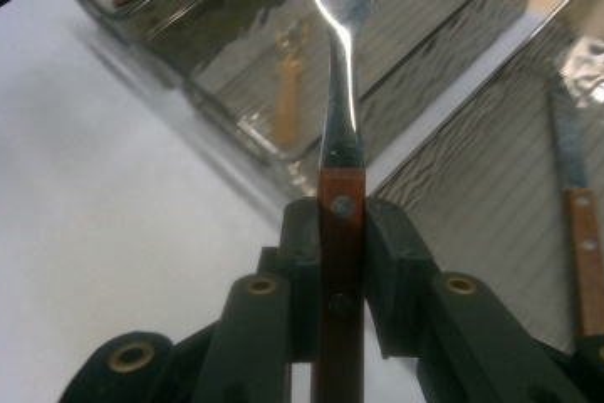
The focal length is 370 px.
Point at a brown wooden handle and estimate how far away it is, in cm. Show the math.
Location: (596, 323)
Edge pixels: (574, 263), (603, 260)
Apparent span = √((603 - 574)² + (263 - 260)²) = 29 px
Real span ≈ 1.6 cm
Depth = focal length · real span / apparent span = 370 · 1.6 / 29 = 20.4 cm
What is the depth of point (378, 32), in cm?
31.6
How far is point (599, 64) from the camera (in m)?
0.270
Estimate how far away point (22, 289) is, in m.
0.266
